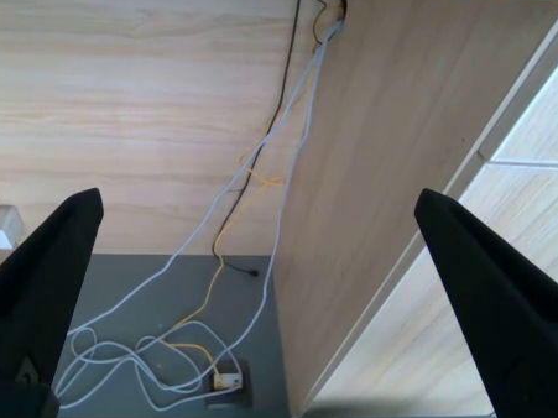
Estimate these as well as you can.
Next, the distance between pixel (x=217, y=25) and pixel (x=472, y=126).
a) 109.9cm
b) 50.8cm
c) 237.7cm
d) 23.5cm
b
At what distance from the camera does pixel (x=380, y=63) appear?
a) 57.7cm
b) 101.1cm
a
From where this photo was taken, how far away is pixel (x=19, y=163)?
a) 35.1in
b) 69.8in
a
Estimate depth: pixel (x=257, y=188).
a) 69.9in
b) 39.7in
b
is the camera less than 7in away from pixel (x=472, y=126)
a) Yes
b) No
b
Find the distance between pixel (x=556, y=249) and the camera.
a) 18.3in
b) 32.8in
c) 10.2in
a
